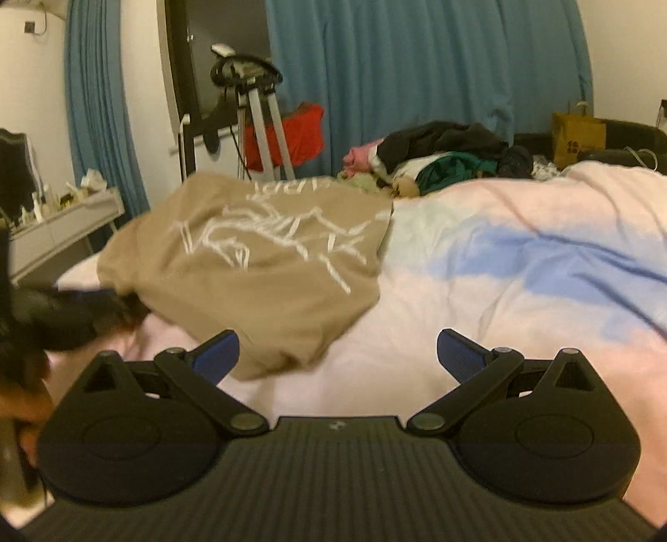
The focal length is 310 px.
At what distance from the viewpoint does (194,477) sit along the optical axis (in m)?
0.04

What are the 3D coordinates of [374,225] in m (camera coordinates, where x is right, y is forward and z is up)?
(0.039, 0.325, 0.032)

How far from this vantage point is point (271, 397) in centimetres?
16.7

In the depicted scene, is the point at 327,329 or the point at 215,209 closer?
the point at 327,329

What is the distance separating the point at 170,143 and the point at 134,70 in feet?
1.78

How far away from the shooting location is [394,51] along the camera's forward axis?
3.883 ft

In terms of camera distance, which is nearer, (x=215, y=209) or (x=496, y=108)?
(x=215, y=209)

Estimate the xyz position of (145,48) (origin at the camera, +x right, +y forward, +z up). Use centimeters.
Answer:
(-108.3, 117.8, 116.2)

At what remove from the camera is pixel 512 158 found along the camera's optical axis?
3.115ft

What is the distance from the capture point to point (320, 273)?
0.26 m

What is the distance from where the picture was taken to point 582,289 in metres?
0.20

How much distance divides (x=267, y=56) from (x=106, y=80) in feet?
3.11

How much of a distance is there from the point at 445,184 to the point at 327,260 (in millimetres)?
839

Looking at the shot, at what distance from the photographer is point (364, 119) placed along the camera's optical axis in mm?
1324

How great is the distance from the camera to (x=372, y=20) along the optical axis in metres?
1.12

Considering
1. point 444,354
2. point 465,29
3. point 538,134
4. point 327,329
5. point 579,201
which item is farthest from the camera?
point 538,134

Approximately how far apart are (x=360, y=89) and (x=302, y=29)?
0.41 m

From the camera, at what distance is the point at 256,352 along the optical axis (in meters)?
0.19

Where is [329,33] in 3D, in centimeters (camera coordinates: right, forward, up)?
(-4.0, 116.4, 103.2)

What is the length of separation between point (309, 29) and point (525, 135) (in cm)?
117.2

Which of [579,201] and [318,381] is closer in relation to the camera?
[318,381]

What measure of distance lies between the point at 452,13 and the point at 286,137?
3.406ft

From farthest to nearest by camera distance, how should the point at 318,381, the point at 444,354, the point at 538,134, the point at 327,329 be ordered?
the point at 538,134, the point at 327,329, the point at 318,381, the point at 444,354
